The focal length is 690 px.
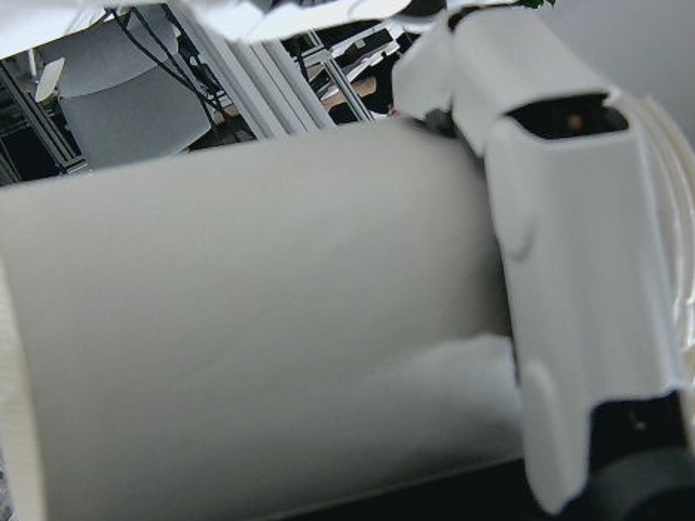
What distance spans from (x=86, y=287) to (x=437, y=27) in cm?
8.0

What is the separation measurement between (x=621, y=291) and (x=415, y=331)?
0.035 m

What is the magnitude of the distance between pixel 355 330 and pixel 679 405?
0.051 meters

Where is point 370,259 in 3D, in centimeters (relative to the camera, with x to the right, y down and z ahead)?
(0.4, 0.0, 11.8)

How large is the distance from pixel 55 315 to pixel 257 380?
0.110 feet

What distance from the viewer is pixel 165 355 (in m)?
0.110

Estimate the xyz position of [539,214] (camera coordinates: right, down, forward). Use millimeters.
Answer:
(29, -7, 102)

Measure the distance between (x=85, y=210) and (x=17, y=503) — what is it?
0.058 m

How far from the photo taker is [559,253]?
10.1 cm

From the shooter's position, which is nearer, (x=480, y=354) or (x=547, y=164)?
(x=547, y=164)

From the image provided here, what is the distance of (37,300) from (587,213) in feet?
0.282

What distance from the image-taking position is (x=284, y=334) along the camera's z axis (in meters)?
0.114

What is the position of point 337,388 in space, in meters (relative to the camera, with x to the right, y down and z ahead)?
(-0.002, 0.022, 0.117)

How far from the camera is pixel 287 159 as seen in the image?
12.8 centimetres

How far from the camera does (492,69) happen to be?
0.118m

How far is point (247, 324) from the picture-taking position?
11.3 cm

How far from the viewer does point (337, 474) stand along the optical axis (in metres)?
0.122

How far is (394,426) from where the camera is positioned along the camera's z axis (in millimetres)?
122

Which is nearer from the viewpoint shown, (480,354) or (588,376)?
(588,376)

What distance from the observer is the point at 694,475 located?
0.313 feet

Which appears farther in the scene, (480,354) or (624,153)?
(480,354)
